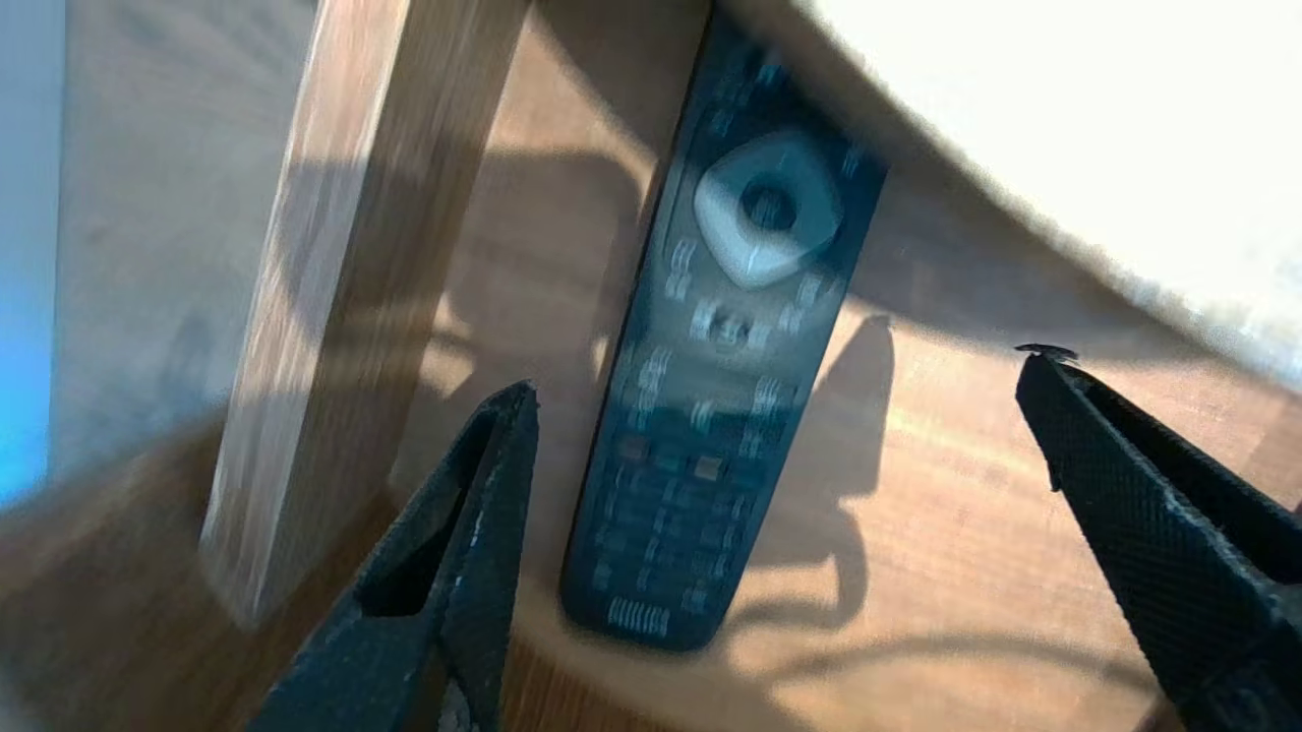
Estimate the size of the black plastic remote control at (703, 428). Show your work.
Actual size: about 14.4 cm
Edge pixels: (643, 643), (798, 93)
Apparent size = sqrt((798 - 643)^2 + (643 - 93)^2) = 571 px
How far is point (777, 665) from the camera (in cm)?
20.6
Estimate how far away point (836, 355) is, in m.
0.180
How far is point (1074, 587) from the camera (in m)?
0.196
